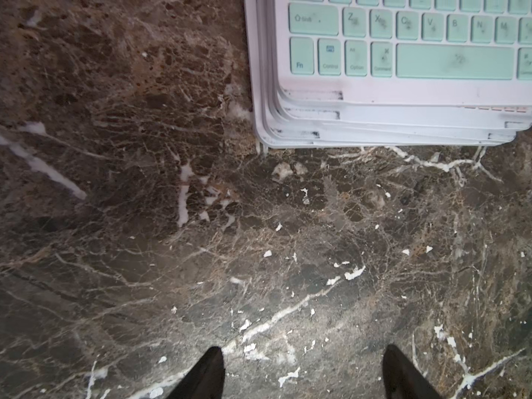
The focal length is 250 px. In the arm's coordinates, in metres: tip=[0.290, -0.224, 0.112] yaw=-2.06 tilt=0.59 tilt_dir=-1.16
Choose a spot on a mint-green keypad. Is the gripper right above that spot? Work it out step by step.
Mint-green keypad: at (407, 19)
Going straight down, the gripper lands at: (249, 286)
Offset right in the image ≈ 0.094 m
Offset up in the image ≈ 0.169 m
Image right, in the arm's axes = (cos(yaw), sin(yaw)) = (cos(-2.06), sin(-2.06)) = (-0.470, -0.883)
Image up, in the arm's axes = (-sin(yaw), cos(yaw)) = (0.883, -0.470)
Move = offset right * image right + offset up * image up = 0.094 * (-0.470, -0.883) + 0.169 * (0.883, -0.470) = (0.105, -0.162) m
Target = tip + move = (0.290, -0.224) + (0.105, -0.162) = (0.395, -0.386) m
Length of the move = sqrt(0.105^2 + (-0.162)^2) = 0.193 m
Lined up (within 0.02 m)? 0.193 >= 0.02, so no
